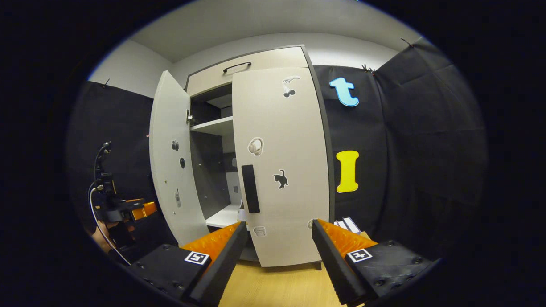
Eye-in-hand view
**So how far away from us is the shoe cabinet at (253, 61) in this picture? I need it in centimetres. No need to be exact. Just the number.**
43

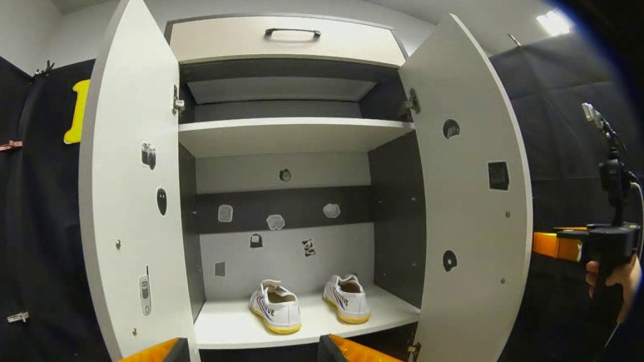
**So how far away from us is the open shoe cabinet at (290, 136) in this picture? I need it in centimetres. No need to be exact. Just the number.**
58

